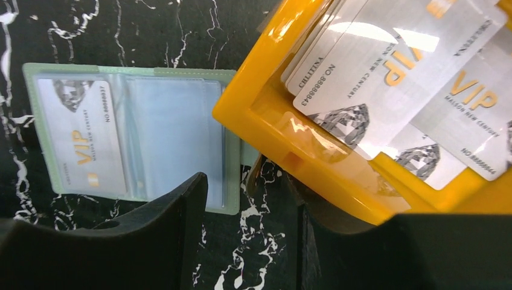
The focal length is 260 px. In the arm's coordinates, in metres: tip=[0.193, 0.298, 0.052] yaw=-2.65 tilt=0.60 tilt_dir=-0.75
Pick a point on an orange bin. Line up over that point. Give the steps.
Orange bin: at (266, 121)
Spot straight below the gripper: (255, 157)
Gap right in the image: about 0.020 m
Gap up in the image: about 0.041 m
Image right, in the arm's axes = (cos(yaw), sin(yaw)) = (cos(-2.65), sin(-2.65)) = (-0.882, -0.472)
Image up, in the arm's axes = (-sin(yaw), cos(yaw)) = (0.472, -0.882)
Move = gap right * image right + gap up * image up = 0.020 * (-0.882, -0.472) + 0.041 * (0.472, -0.882) = (0.002, -0.046) m
Target = tip + move = (0.193, 0.298) + (0.002, -0.046) = (0.195, 0.252) m
Length of the move = sqrt(0.002^2 + (-0.046)^2) = 0.046 m
Lined up to begin with (within 0.02 m)? 0.046 >= 0.02, so no
